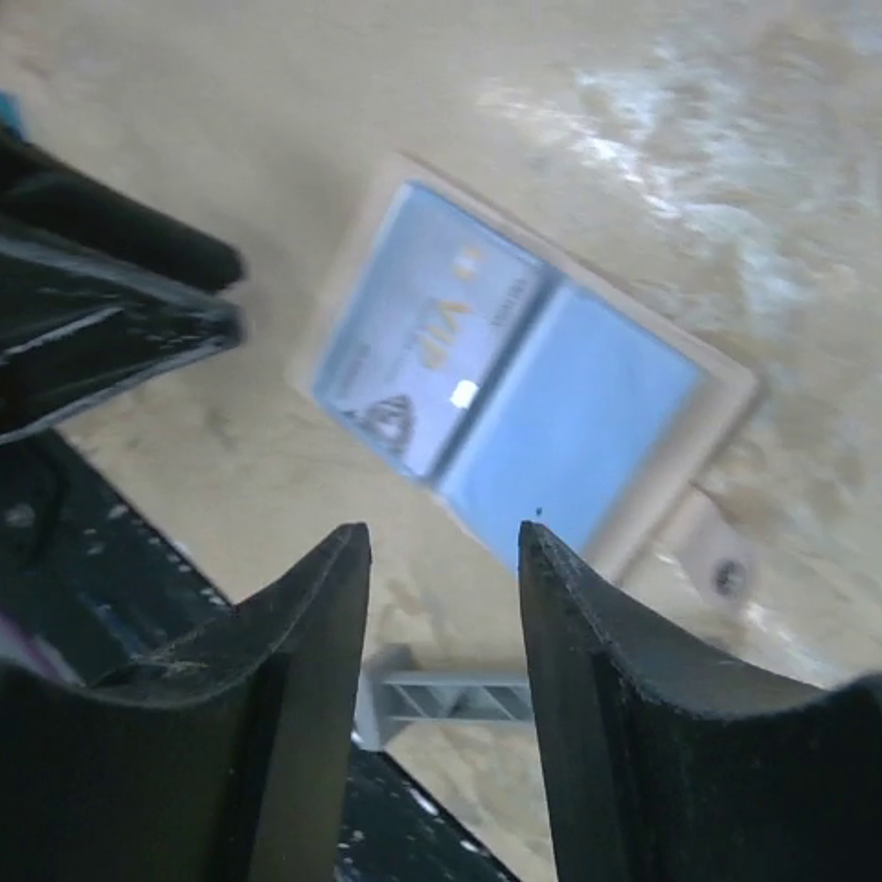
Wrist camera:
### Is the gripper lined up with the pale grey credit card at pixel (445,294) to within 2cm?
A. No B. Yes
A

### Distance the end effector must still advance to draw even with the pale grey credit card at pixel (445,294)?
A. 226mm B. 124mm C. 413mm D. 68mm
B

